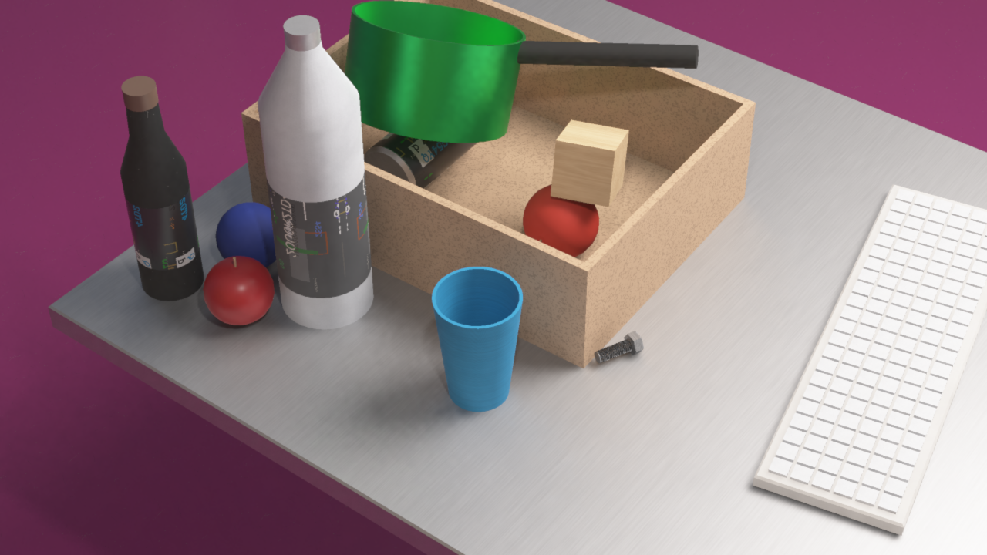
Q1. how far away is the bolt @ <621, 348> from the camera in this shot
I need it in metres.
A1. 1.58 m.

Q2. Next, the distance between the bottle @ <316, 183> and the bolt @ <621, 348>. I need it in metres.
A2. 0.32 m.

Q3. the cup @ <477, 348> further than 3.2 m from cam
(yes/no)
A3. No.

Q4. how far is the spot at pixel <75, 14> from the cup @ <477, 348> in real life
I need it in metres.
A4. 1.88 m.

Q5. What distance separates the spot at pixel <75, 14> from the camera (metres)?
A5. 3.11 m.

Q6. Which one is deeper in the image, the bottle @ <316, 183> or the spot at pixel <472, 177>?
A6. The spot at pixel <472, 177>.

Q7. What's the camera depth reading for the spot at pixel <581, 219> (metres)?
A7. 1.64 m.

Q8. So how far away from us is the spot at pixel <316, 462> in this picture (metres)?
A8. 1.49 m.

